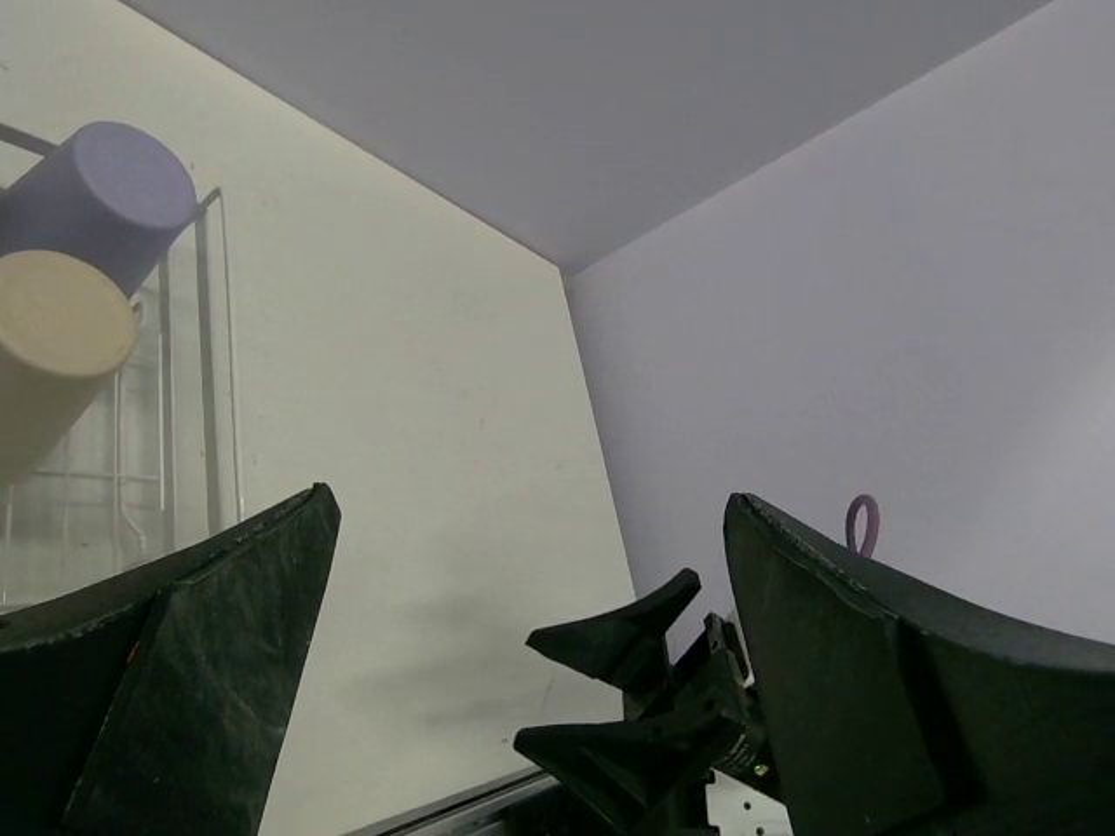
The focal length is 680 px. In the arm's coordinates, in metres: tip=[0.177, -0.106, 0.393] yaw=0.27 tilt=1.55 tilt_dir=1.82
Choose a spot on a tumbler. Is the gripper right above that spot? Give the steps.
Tumbler: at (54, 340)
Where the gripper would land: left of the image
Gap right in the image ≈ -0.066 m (as if seen from straight overhead; perspective puts the point's pixel right of the landing spot)
Gap up in the image ≈ 0.124 m
Image right, in the arm's axes = (cos(yaw), sin(yaw)) = (cos(0.27), sin(0.27)) = (0.964, 0.267)
Image up, in the arm's axes = (-sin(yaw), cos(yaw)) = (-0.267, 0.964)
Move = gap right · image right + gap up · image up = -0.066 · (0.964, 0.267) + 0.124 · (-0.267, 0.964) = (-0.097, 0.102) m
Goal = tip + move = (0.177, -0.106) + (-0.097, 0.102) = (0.080, -0.004) m
Length of the move = √((-0.097)² + 0.102²) = 0.141 m
Lined up (within 0.02 m)? 0.141 ≥ 0.02, so no
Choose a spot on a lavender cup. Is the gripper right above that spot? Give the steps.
Lavender cup: at (105, 183)
Where the gripper would land: left of the image
Gap right in the image ≈ -0.084 m (as if seen from straight overhead; perspective puts the point's pixel right of the landing spot)
Gap up in the image ≈ 0.213 m
Image right, in the arm's axes = (cos(yaw), sin(yaw)) = (cos(0.27), sin(0.27)) = (0.964, 0.267)
Image up, in the arm's axes = (-sin(yaw), cos(yaw)) = (-0.267, 0.964)
Move = gap right · image right + gap up · image up = -0.084 · (0.964, 0.267) + 0.213 · (-0.267, 0.964) = (-0.138, 0.183) m
Goal = tip + move = (0.177, -0.106) + (-0.138, 0.183) = (0.039, 0.077) m
Length of the move = √((-0.138)² + 0.183²) = 0.229 m
Lined up (within 0.02 m)? 0.229 ≥ 0.02, so no
